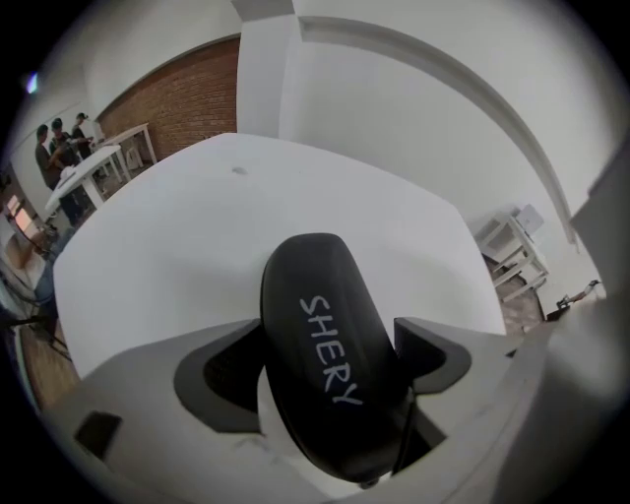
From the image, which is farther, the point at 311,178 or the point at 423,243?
the point at 311,178

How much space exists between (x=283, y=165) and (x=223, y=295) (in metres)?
0.265

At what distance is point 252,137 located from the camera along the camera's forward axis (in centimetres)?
36.3

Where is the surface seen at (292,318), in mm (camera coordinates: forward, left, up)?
(85, 16, -41)

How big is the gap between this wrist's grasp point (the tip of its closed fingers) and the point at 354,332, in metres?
0.033

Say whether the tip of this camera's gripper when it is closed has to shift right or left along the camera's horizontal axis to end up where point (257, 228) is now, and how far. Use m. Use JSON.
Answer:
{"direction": "left", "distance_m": 0.082}

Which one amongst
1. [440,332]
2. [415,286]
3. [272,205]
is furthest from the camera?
[272,205]

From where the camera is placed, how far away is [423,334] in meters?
0.068

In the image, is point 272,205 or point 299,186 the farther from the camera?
point 299,186

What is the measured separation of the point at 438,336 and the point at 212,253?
20.2cm

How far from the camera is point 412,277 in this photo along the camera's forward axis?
0.573 feet

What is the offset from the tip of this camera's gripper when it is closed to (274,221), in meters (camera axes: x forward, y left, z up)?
(0.072, 0.064, 0.091)

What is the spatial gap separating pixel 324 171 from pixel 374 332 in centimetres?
29.6

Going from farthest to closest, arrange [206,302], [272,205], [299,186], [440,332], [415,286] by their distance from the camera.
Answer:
[299,186] → [272,205] → [415,286] → [206,302] → [440,332]

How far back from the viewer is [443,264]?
0.201 metres

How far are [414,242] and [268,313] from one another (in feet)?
0.756

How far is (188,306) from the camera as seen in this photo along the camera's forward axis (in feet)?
0.348

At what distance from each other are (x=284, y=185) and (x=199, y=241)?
15.5 centimetres

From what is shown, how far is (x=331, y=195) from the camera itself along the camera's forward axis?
239 millimetres

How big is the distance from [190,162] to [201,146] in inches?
4.54

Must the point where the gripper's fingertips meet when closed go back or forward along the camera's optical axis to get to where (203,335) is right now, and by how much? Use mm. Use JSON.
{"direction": "back", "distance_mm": 45}

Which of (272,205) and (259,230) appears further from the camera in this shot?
(272,205)

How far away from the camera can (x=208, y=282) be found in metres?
0.123

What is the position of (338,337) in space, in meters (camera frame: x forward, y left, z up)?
(0.076, -0.011, -0.048)

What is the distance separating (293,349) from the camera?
0.242 feet

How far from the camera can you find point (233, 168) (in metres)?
0.241

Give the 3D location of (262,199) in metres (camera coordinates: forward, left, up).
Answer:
(0.203, 0.082, 0.077)
